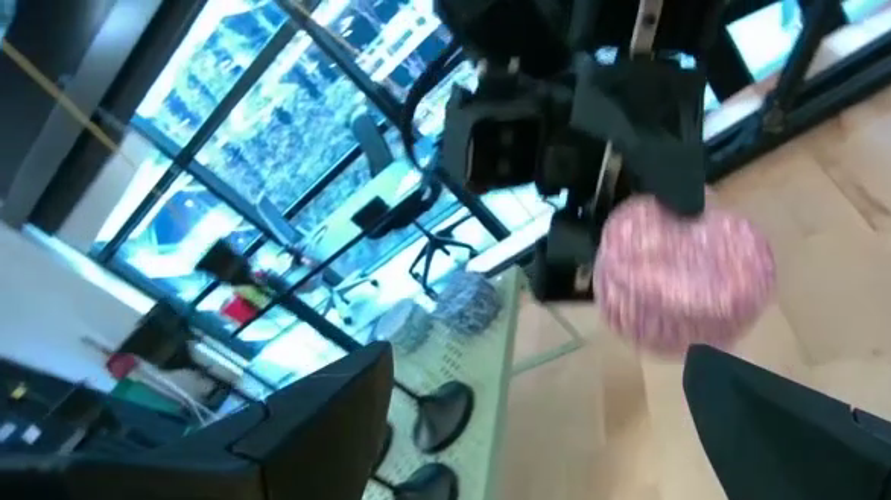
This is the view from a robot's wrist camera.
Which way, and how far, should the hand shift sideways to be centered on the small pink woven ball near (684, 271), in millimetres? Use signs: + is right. +55
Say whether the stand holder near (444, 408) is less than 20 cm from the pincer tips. no
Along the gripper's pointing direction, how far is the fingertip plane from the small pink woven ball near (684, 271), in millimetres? 60
